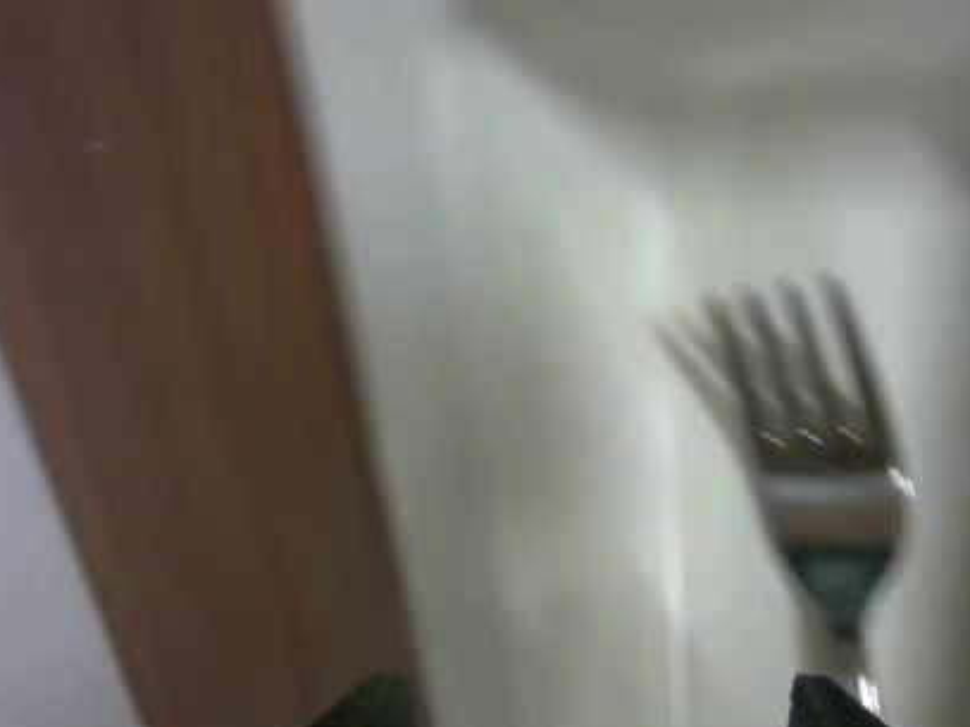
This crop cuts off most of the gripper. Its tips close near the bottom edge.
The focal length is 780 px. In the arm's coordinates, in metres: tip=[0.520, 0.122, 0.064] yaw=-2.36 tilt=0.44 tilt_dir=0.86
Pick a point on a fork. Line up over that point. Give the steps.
Fork: at (832, 485)
Where the gripper would land: (739, 470)
Error right in the image ≈ 0.018 m
Error up in the image ≈ 0.002 m
Image right, in the arm's axes = (cos(yaw), sin(yaw)) = (cos(-2.36), sin(-2.36)) = (-0.710, -0.704)
Image up, in the arm's axes = (-sin(yaw), cos(yaw)) = (0.704, -0.710)
Move = error right × image right + error up × image up = 0.018 × (-0.710, -0.704) + 0.002 × (0.704, -0.710) = (-0.011, -0.014) m
Target = tip + move = (0.520, 0.122) + (-0.011, -0.014) = (0.509, 0.108) m
Distance to move = √((-0.011)² + (-0.014)²) = 0.018 m
Lined up already (within 0.02 m)? 0.018 < 0.02, so yes
